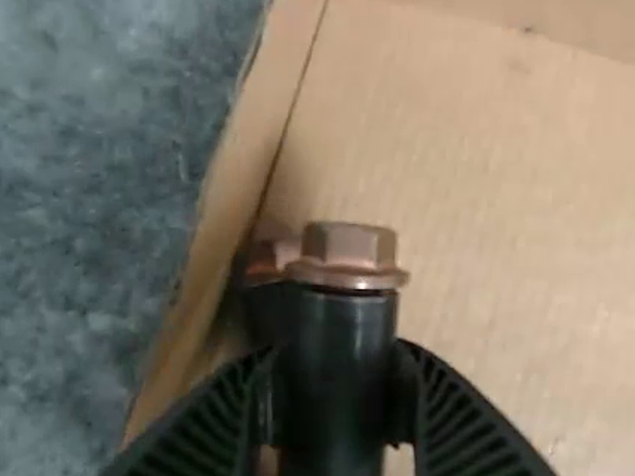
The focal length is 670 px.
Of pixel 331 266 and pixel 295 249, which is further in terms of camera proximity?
pixel 295 249

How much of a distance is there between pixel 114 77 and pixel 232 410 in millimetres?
98

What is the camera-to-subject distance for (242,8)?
171mm

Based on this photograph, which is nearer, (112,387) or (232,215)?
(232,215)

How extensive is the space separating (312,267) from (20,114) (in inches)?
3.69

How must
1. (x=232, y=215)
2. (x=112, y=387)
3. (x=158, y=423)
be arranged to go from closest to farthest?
(x=158, y=423) → (x=232, y=215) → (x=112, y=387)

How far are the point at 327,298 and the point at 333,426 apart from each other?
22 mm

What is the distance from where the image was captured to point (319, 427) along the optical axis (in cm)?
11.5

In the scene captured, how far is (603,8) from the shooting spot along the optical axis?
0.15 m

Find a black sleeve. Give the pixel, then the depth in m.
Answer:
(334,358), 0.115 m

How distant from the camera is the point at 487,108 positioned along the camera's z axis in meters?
0.17

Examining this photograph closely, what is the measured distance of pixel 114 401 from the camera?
0.520 feet

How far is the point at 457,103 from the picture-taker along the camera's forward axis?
0.17 m

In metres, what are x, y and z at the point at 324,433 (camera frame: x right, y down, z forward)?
(0.001, 0.034, 0.115)

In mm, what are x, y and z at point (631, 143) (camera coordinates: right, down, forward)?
(79, -24, 162)

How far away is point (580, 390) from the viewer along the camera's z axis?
155 millimetres

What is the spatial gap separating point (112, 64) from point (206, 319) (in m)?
0.07

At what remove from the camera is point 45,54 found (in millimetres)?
170
